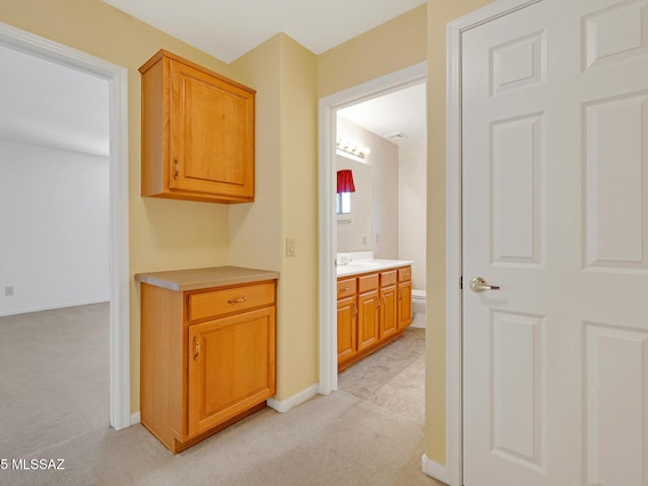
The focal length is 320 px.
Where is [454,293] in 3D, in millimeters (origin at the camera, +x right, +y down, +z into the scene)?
(601, 230, 1471)

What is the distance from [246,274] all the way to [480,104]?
1.55 metres

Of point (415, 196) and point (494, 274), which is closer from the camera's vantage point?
point (494, 274)

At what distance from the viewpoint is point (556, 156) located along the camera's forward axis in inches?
47.9

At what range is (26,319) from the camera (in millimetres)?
4513

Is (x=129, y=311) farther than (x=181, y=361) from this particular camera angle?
Yes

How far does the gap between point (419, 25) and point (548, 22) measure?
85 cm

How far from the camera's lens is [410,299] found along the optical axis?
3936 mm

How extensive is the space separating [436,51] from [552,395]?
1554 millimetres

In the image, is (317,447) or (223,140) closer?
(317,447)

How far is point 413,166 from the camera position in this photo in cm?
474

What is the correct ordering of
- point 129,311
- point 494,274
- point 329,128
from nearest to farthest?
point 494,274, point 129,311, point 329,128

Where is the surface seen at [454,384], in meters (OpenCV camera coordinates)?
(0.60, 0.64, 1.46)

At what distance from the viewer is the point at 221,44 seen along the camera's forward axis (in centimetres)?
228

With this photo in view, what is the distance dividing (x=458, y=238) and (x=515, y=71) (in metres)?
0.72

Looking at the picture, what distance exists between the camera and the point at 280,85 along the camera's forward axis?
7.04 ft

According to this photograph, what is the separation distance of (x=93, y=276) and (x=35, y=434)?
441cm

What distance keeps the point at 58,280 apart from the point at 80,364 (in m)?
3.10

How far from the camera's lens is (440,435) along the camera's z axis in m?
1.52

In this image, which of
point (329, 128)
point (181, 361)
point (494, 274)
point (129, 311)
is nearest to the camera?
point (494, 274)

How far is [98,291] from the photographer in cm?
571

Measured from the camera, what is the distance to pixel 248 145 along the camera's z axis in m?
2.29

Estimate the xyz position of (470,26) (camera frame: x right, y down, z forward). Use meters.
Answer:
(0.65, -0.95, 1.41)
